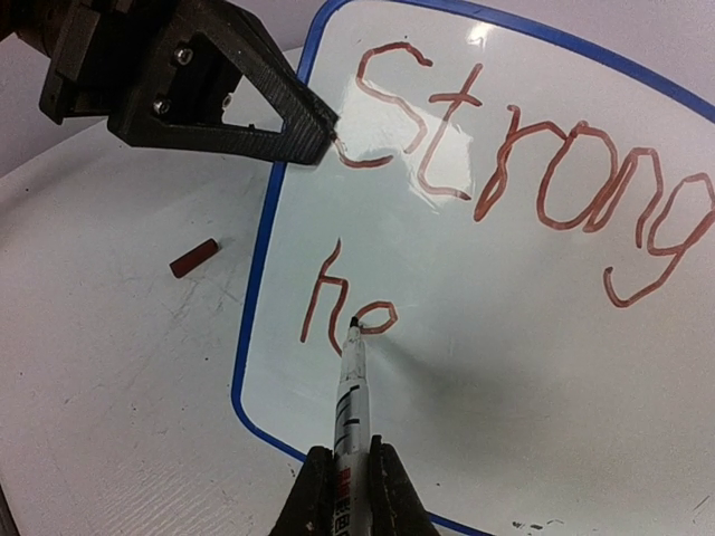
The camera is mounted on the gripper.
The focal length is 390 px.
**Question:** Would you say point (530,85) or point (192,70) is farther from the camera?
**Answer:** Comparing how far point (530,85) and point (192,70) are from the camera, the farther is point (192,70).

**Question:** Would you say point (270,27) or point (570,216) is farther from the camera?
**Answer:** Comparing how far point (270,27) and point (570,216) are from the camera, the farther is point (270,27).

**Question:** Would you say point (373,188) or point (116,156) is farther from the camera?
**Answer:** Comparing how far point (373,188) and point (116,156) are from the camera, the farther is point (116,156).

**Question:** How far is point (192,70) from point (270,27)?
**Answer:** The real-world distance between point (192,70) and point (270,27) is approximately 54.7 cm.

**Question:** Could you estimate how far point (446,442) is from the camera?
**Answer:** The z-distance from the camera to point (446,442) is 14.7 cm.

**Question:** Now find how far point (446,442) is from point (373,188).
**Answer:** The actual distance between point (373,188) and point (446,442) is close to 10.7 cm.

